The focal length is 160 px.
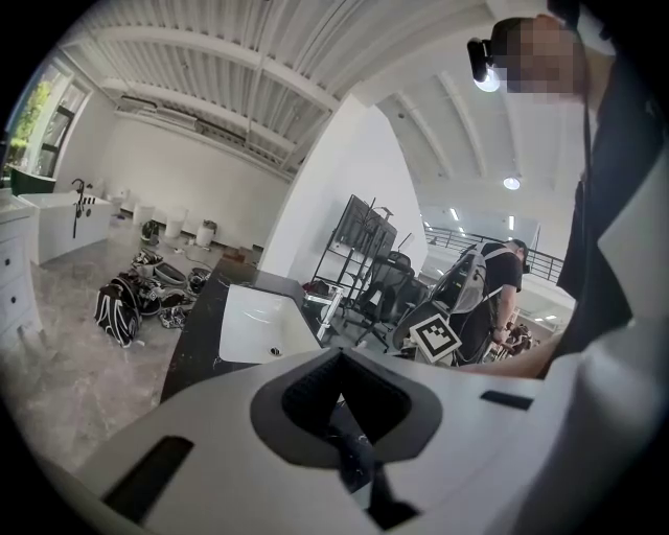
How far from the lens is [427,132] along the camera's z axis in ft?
13.577

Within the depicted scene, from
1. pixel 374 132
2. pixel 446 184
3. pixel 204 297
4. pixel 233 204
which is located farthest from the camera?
pixel 446 184

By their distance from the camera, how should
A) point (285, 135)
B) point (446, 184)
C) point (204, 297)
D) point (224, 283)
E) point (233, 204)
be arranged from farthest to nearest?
point (446, 184) → point (233, 204) → point (285, 135) → point (224, 283) → point (204, 297)

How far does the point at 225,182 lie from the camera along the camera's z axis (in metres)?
3.430

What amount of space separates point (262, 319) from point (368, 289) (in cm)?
136.2

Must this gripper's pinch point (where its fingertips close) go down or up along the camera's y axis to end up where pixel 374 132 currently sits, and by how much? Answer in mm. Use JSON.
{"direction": "up", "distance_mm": 2480}

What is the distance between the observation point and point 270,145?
2937mm

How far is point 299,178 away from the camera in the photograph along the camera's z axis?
1174mm

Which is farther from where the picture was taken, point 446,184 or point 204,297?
point 446,184

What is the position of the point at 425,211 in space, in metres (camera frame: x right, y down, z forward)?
(4.819, -3.135, 7.670)

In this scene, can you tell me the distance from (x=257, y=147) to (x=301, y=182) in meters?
3.365

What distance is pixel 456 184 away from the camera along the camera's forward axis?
216.46 inches

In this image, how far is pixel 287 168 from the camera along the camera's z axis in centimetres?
369.5

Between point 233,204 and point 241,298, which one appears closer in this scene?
point 241,298

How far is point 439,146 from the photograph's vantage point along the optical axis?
181.70 inches

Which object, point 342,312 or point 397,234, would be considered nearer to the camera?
point 342,312

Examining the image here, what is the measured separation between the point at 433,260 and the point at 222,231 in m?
7.980

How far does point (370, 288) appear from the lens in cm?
179.2

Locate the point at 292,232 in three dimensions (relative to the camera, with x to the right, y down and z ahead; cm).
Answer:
(-38.2, -30.8, 128.3)

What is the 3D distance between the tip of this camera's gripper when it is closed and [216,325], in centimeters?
40.0

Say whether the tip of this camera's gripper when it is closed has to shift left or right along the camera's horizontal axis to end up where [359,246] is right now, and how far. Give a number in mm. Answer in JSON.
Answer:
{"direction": "right", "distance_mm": 315}

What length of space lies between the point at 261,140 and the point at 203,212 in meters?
2.407

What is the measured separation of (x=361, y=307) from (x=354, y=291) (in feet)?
3.329

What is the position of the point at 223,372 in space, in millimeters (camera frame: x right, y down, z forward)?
(-216, 197, 228)

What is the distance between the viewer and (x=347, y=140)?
1.265 m

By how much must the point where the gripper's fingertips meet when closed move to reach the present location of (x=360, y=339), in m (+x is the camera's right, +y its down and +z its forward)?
(0.242, 0.725, 1.542)

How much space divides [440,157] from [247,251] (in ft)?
25.260
